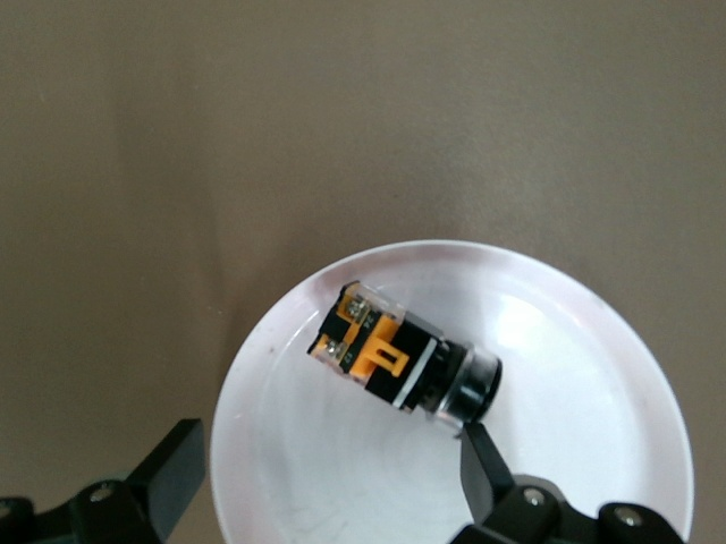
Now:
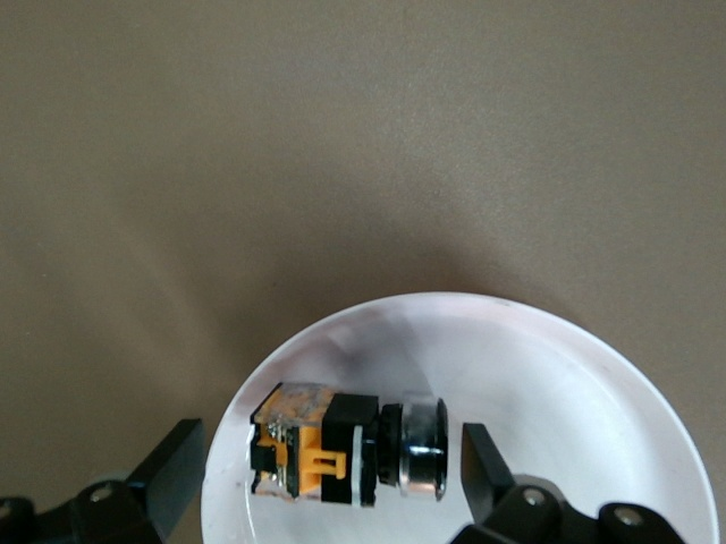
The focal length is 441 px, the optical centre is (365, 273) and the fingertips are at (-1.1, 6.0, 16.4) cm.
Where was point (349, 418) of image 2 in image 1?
[427, 329]
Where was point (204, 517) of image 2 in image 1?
[235, 360]
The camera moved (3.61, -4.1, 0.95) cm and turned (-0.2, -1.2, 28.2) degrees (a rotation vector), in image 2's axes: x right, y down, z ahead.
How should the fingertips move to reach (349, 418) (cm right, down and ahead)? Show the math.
Match in image 1: (427, 329)
Lens distortion: small
Corrected for the turn = (427, 329) rotated by (0.2, 1.2, -28.2) degrees = (455, 289)
Parallax in y = 289 - 418 = -129 px
Pixels from centre = 289 - 273 = 16 px
Depth = (focal length * move down - pixels from centre * move ahead) / parallax = (441 * (-4.1) - 16 * 0.95) / (-129) = (-1808.1 - 15.2) / (-129) = -1823.3 / (-129) = 14.1 cm
Right of the camera = (x - centre x) * depth / focal length = (349 - 365) * 14.1 / 441 = -0.5 cm
Down from the camera = (y - centre y) * depth / focal length = (418 - 273) * 14.1 / 441 = 4.6 cm
Offset = (right, down, depth) - fingertips = (-0.5, 4.6, 14.1) - (-1.1, 6.0, 16.4) = (0.6, -1.4, -2.3) cm
Between the fingers? maybe
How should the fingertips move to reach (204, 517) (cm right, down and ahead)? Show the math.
Match in image 1: (235, 360)
Lens distortion: small
Corrected for the turn = (235, 360) rotated by (0.2, 1.2, -28.2) degrees = (300, 407)
Parallax in y = 407 - 517 = -110 px
Pixels from centre = 407 - 273 = 134 px
Depth = (focal length * move down - pixels from centre * move ahead) / parallax = (441 * (-4.1) - 134 * 0.95) / (-110) = (-1808.1 - 127.3) / (-110) = -1935.4 / (-110) = 17.6 cm
Right of the camera ~ -6.5 cm
Down from the camera ~ 9.9 cm
Offset = (right, down, depth) - fingertips = (-6.5, 9.9, 17.6) - (-1.1, 6.0, 16.4) = (-5.4, 3.9, 1.2) cm
Between the fingers? no
